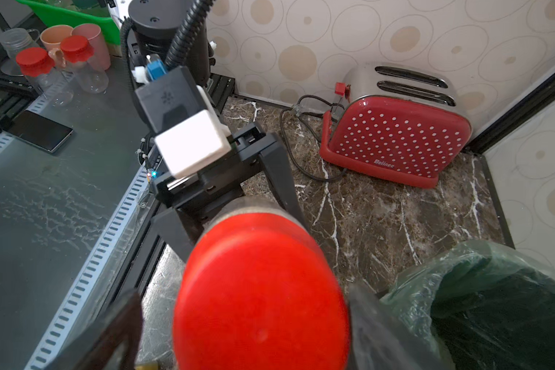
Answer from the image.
> how far sideways is the red lid located at x=260, y=306 from the tool tip
0.5 centimeters right
